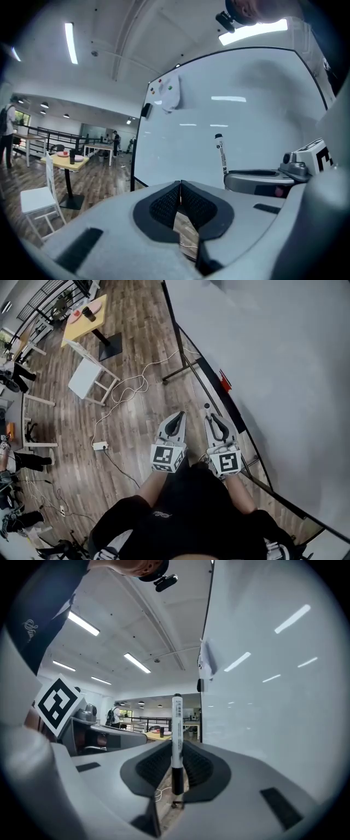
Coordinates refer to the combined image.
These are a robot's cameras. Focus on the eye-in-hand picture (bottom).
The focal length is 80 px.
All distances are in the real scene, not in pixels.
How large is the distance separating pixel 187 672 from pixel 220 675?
147.23 inches

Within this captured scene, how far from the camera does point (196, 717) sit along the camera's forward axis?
191.87 inches

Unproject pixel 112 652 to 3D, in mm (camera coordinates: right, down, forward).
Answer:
(-2657, -2032, 2643)

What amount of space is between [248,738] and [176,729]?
0.20 m

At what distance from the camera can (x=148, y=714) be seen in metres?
4.85

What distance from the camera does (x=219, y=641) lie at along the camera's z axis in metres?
0.32

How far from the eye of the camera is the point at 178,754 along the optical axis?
0.333ft

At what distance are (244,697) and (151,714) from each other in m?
4.98

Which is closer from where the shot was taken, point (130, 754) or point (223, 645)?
point (130, 754)

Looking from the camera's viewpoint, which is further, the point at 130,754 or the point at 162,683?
the point at 162,683

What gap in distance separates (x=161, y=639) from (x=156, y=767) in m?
2.91

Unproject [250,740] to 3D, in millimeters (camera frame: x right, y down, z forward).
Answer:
(186, 100, 157)

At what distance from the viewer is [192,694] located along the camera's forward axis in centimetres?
372.3

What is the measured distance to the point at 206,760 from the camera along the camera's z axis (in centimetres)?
6.1

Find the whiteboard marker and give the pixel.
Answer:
(176,718)

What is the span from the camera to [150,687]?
4.32m

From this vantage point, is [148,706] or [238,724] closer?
[238,724]

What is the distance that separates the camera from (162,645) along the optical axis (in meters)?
2.61
